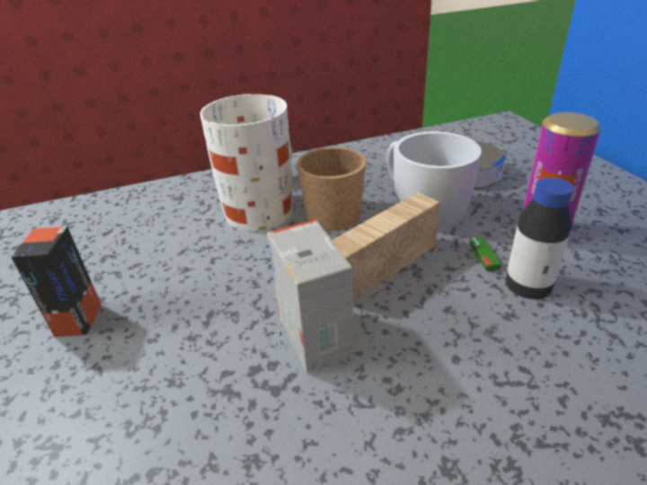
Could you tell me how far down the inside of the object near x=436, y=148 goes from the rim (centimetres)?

8.3

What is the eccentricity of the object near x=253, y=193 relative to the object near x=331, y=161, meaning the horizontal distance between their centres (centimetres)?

9.7

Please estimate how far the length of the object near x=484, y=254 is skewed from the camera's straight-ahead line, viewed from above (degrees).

4

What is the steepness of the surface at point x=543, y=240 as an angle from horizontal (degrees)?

90

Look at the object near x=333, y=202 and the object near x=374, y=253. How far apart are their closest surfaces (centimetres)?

6.0

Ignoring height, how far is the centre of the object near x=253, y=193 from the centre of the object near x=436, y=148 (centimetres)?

21.8

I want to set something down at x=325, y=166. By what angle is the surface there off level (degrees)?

85

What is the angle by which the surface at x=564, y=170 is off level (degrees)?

90

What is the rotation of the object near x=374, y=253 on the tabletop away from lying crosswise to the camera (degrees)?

41

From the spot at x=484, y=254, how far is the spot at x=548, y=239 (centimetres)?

9.3

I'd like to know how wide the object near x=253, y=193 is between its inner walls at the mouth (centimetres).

9.3

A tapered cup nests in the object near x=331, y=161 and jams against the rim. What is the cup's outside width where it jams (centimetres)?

7.2

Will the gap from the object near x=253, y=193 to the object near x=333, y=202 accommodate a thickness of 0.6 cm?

yes

